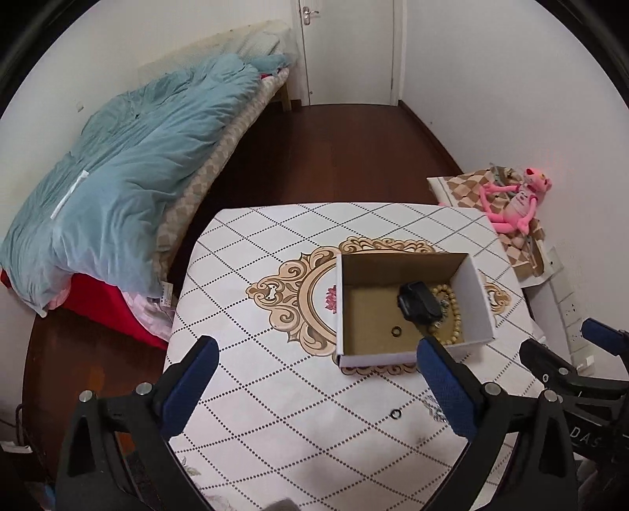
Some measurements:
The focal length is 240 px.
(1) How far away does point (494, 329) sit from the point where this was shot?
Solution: Around 20.8 centimeters
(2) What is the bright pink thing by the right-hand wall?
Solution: A pink stuffed toy
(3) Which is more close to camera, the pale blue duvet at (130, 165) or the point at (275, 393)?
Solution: The point at (275, 393)
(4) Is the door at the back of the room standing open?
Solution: No, the door is closed.
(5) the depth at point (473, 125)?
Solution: Around 86.7 centimeters
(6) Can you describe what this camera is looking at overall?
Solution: The view shows a bedroom with white walls and a dark reddish-brown floor, with an unmade bed on the left. In front is a table with a diamond-patterned cover, holding an open box and a few small items. Black robot grippers with blue pads reach in from the lower left and right.
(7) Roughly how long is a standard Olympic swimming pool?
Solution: An Olympic swimming pool is 50 metres long.
